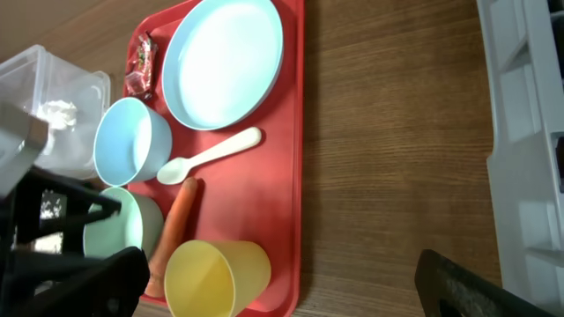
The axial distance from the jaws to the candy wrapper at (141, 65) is 373 mm.
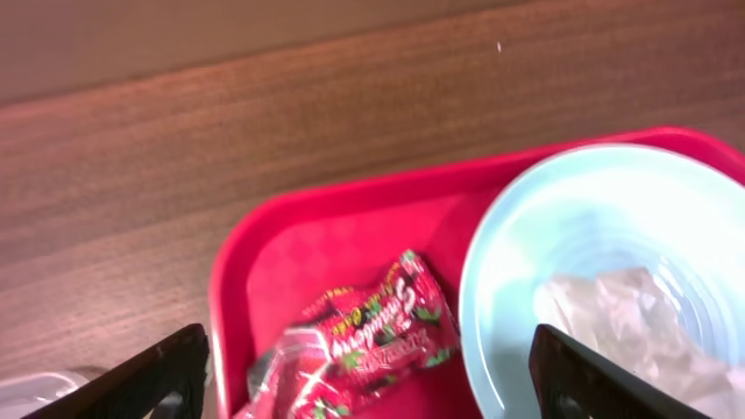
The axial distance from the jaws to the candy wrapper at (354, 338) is 64 mm.
